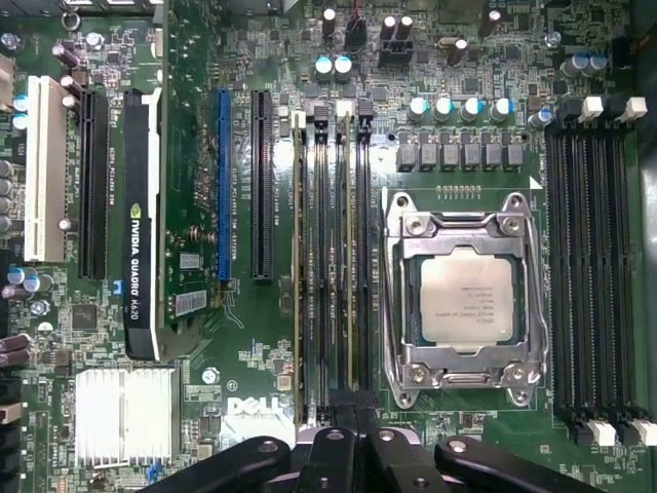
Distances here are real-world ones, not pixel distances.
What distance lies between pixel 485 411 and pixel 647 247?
0.371 ft

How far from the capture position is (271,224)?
0.195m

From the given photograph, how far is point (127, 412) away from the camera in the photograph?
183 millimetres

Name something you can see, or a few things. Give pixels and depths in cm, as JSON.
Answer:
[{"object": "processor socket", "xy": [468, 298], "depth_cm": 18.9}, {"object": "black graphics card", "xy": [142, 225], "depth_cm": 12.8}, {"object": "circuit board", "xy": [205, 307], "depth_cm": 16.8}]

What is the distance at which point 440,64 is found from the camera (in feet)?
0.662

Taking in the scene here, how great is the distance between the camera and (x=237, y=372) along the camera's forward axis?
0.194 m

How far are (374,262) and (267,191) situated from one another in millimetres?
61

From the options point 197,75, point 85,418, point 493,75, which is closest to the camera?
point 197,75

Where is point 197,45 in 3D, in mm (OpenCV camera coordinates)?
(-50, -80, 157)

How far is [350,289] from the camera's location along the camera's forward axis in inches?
7.61

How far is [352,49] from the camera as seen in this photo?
0.202 m

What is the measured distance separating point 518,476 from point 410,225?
119 mm

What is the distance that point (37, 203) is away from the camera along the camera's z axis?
0.601ft

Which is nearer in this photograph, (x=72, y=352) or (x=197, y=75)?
(x=197, y=75)

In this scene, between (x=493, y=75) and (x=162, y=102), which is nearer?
(x=162, y=102)

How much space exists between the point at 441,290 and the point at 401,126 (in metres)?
0.082

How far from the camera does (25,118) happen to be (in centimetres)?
19.0

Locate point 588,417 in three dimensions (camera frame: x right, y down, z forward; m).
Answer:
(0.120, 0.076, 0.184)
